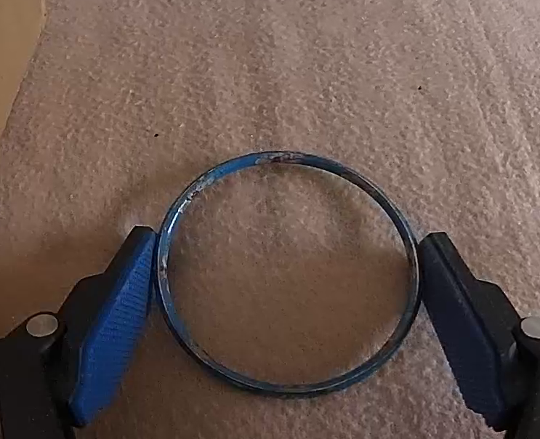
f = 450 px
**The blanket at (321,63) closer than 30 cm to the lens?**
Yes

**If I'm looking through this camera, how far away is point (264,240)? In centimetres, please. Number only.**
12.4

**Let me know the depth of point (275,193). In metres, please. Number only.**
0.131

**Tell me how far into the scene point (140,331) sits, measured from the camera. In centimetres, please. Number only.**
10.3

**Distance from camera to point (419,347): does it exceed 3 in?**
Yes

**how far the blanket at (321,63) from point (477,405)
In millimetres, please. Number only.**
124

